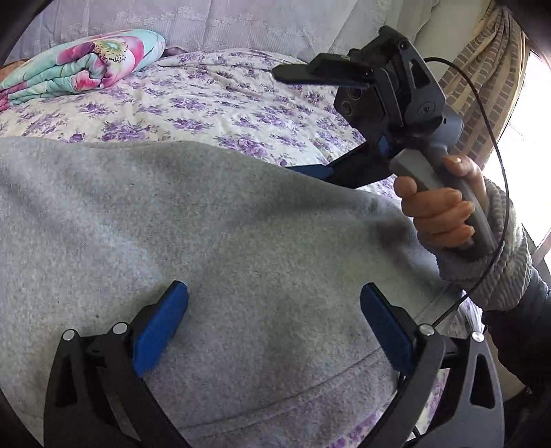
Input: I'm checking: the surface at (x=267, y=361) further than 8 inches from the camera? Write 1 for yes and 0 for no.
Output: 0
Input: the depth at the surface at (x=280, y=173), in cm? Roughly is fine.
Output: ~15 centimeters.
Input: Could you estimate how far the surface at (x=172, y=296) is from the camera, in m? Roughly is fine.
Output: ~0.08 meters.
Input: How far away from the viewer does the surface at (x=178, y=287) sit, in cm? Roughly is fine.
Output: ~9 centimeters.
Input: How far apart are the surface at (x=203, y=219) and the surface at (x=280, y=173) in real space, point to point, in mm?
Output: ~67 millimeters.
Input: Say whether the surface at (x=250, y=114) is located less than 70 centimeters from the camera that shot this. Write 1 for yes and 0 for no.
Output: 1
